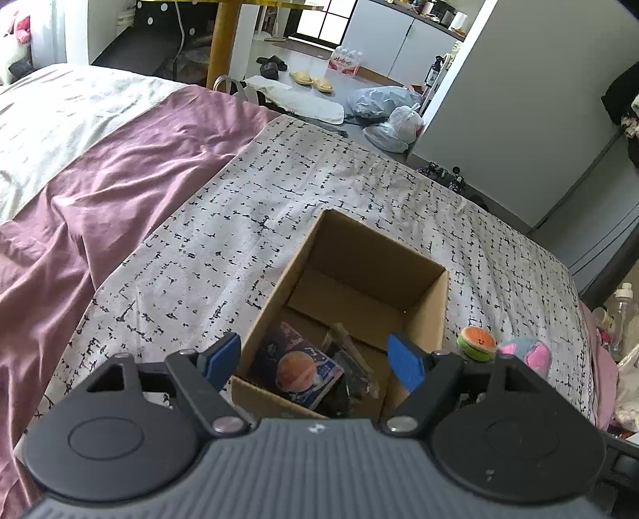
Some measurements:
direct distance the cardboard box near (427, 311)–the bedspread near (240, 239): 10 inches
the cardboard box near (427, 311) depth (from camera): 12 inches
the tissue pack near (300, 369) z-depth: 10 inches
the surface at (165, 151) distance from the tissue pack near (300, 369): 17 inches
